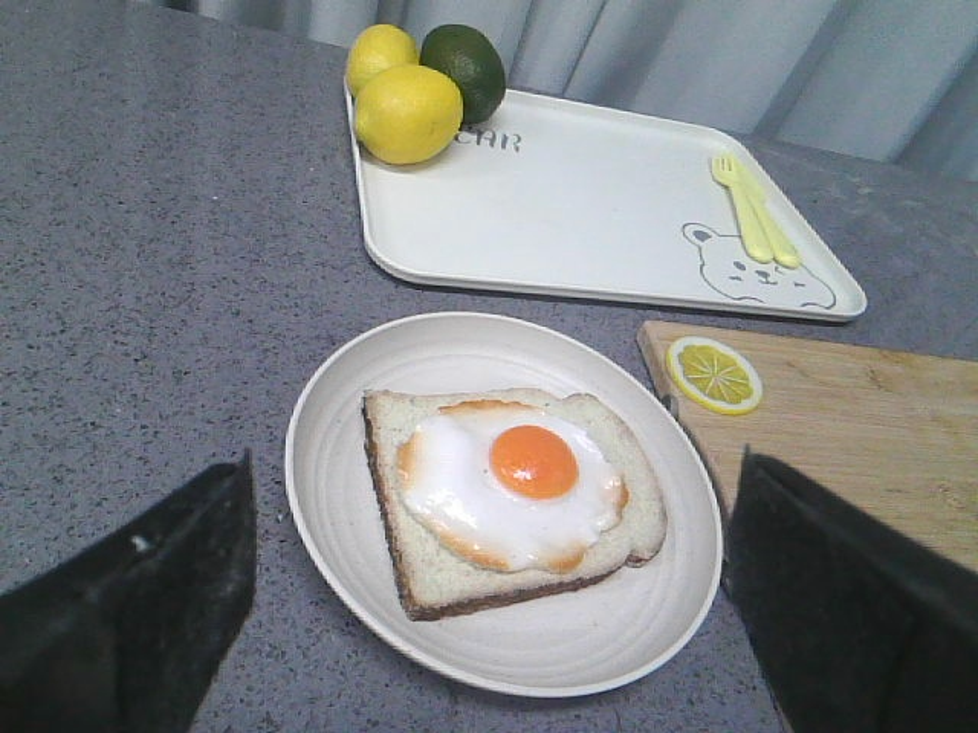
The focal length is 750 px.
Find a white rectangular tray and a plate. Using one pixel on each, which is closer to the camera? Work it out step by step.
White rectangular tray: pixel (561, 197), depth: about 57.5 cm
Plate: pixel (592, 640), depth: about 30.7 cm
Compare the depths: 30.7 < 57.5
Closer: plate
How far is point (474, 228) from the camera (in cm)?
51.1
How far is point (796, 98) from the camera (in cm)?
80.3
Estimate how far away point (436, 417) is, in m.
0.343
